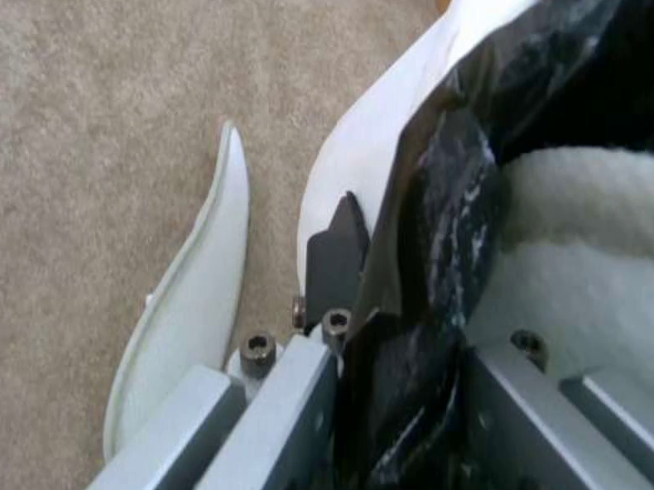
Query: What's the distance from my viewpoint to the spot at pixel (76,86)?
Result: 0.408 m, roughly.
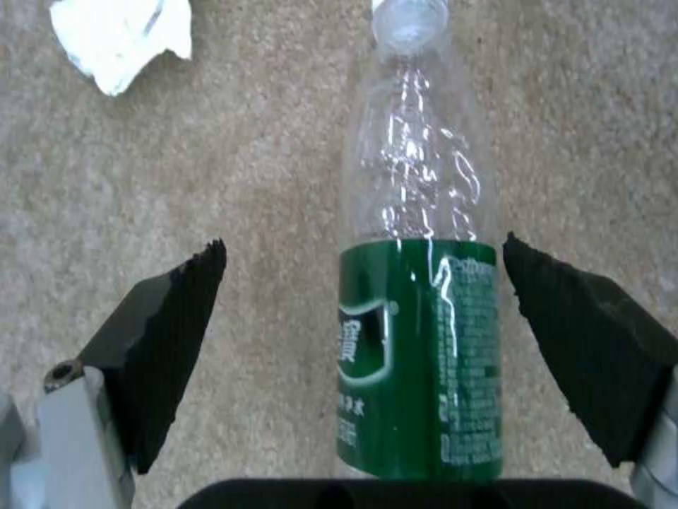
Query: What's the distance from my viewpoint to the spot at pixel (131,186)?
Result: 0.185 m, roughly.
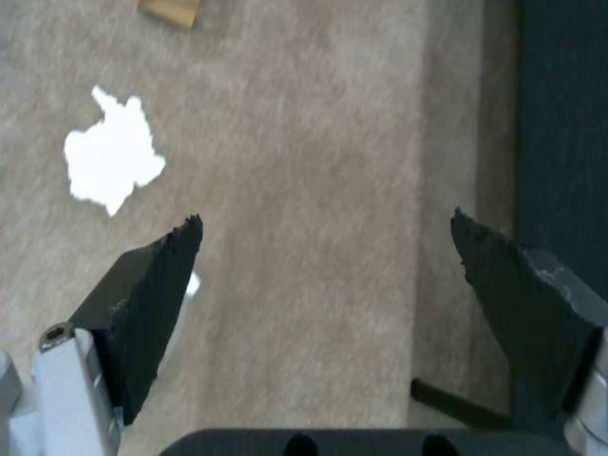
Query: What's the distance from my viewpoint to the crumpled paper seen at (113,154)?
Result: 0.386 m, roughly.
